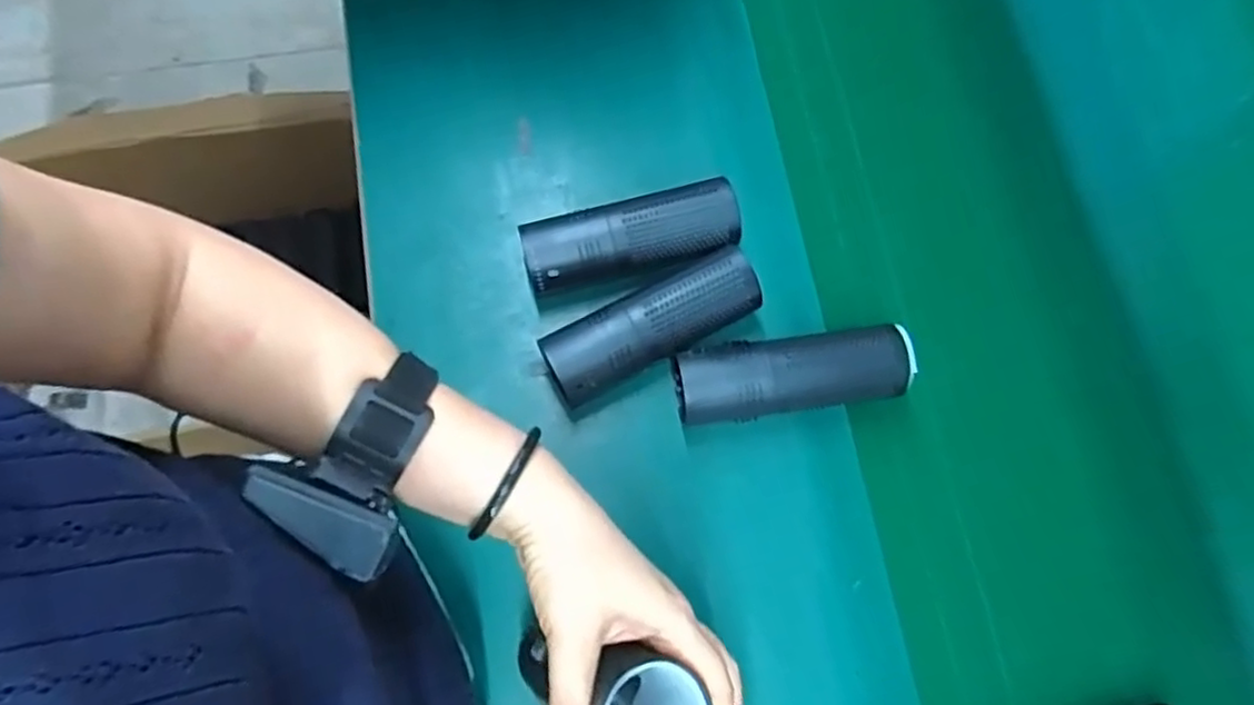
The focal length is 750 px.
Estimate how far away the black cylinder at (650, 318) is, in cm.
55.0
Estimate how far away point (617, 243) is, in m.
0.55
